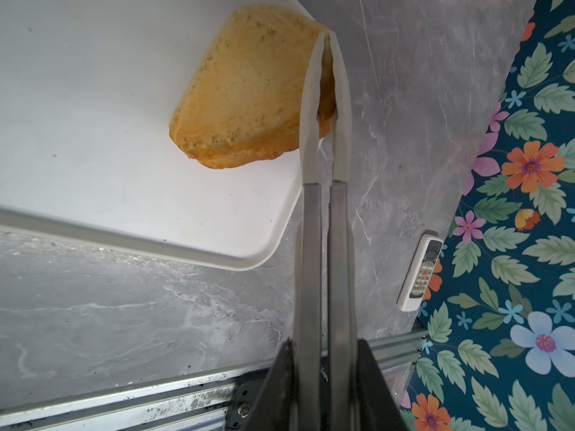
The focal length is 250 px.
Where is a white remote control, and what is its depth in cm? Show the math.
Position in the image: (422, 266)
Edge pixels: (405, 311), (434, 236)
Span in the image = sqrt((434 - 405)**2 + (311 - 236)**2) = 80 px
Physical span ~ 13.1 cm
Distance from the camera = focal length * physical span / span in the image = 250 * 13.1 / 80 = 40.9 cm
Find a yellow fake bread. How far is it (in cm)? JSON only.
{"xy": [237, 113], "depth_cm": 15.6}
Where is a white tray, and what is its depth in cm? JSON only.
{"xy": [72, 73], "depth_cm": 15.2}
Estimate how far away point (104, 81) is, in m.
0.16
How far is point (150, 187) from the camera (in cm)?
19.0
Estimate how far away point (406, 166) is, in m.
0.36
